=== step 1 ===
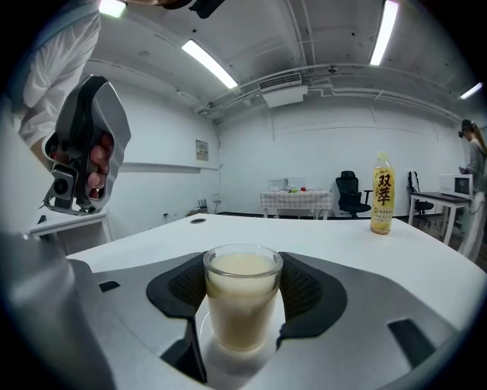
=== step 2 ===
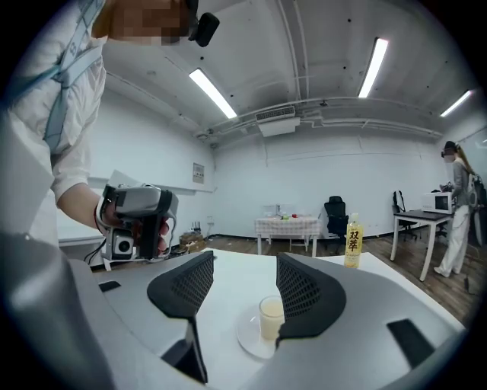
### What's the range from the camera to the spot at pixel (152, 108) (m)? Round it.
1.7 metres

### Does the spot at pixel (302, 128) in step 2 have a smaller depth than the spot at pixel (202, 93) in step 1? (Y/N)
N

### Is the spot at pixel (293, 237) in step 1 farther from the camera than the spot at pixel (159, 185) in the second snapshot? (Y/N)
N

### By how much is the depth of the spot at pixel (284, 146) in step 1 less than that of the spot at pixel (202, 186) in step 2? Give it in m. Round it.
0.6 metres

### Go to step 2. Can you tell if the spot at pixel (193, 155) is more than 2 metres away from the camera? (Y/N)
Y

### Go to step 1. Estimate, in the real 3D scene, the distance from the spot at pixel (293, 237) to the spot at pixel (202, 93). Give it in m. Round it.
3.3 metres

